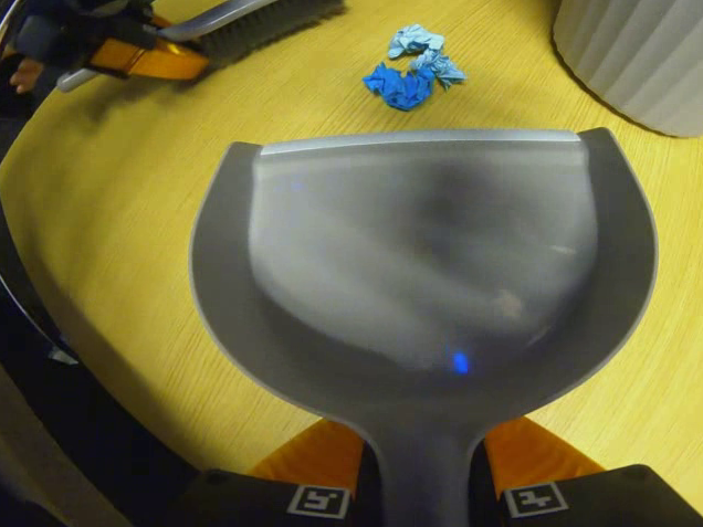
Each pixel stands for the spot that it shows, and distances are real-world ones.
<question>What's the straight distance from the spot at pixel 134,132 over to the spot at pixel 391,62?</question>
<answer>0.274 m.</answer>
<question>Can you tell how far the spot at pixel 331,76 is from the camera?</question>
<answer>0.260 m.</answer>
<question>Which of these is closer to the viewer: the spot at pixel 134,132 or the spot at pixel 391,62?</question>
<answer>The spot at pixel 391,62.</answer>
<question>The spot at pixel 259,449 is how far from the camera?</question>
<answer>0.208 m.</answer>
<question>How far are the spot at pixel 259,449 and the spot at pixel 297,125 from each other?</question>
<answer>0.269 m.</answer>
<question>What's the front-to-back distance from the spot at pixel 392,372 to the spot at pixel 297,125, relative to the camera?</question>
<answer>0.100 m.</answer>
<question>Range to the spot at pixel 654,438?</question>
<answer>0.147 m.</answer>
